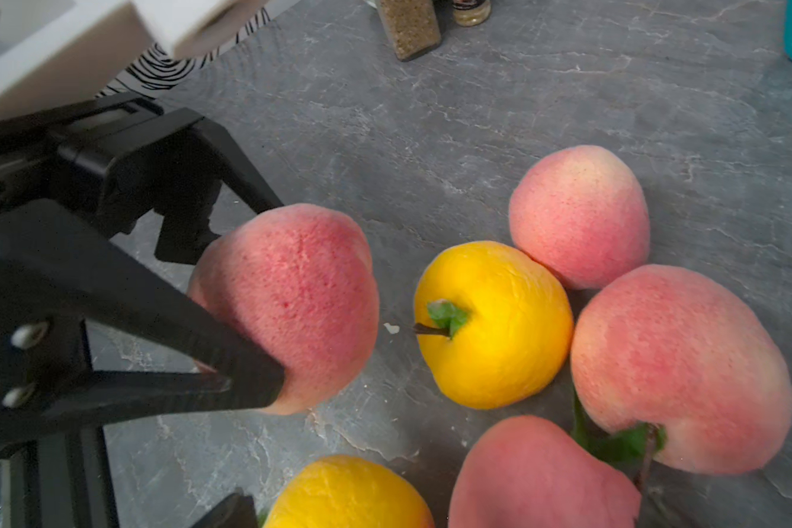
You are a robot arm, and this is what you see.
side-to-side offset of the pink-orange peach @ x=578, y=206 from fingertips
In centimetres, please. From here, 6.2 centimetres right.
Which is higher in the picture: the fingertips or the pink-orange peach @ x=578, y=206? The pink-orange peach @ x=578, y=206 is higher in the picture.
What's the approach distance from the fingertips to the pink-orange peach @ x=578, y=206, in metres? 0.117 metres along the approach axis.
